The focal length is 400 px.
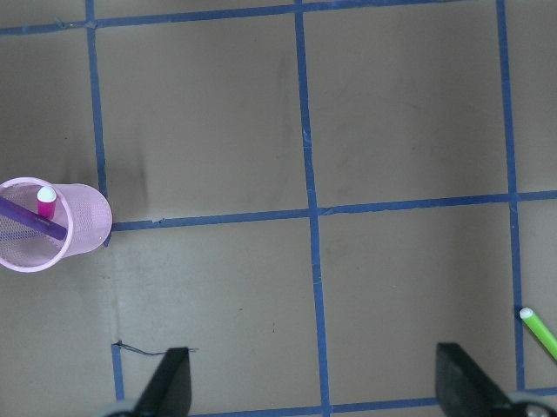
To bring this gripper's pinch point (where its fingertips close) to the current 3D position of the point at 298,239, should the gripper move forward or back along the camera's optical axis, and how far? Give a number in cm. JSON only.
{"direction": "forward", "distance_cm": 32.0}

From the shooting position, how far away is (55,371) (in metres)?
0.485

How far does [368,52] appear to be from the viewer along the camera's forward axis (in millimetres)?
473

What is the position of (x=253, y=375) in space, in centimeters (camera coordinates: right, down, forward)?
(-3.2, 20.1, 48.6)

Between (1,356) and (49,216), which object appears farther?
(1,356)

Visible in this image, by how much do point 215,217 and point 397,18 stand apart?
0.316m

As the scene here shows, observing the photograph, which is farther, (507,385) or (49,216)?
(507,385)

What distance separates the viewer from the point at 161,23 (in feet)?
1.545

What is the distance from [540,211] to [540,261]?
0.198 ft

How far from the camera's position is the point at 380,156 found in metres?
0.477

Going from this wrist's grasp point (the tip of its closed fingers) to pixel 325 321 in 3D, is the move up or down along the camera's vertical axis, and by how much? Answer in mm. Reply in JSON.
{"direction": "down", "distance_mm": 77}

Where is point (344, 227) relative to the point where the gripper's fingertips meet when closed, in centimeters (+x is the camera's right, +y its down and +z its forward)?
(6.4, -3.6, 32.0)

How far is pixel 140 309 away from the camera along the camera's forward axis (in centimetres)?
48.3

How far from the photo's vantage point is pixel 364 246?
48.1 centimetres

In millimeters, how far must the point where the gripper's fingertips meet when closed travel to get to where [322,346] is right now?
344

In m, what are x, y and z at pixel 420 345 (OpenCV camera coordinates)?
(0.169, 0.165, 0.486)

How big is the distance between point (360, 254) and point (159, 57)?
1.086ft

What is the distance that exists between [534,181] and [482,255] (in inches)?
4.25

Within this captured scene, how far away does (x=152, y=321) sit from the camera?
48.3 centimetres

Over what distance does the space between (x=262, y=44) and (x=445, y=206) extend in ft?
0.942

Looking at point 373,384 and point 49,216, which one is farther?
point 373,384

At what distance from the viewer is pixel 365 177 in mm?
478

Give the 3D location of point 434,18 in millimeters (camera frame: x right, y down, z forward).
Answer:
(180, -222, 472)

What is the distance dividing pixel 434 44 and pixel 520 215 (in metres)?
0.226

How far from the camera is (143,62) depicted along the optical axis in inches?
18.60
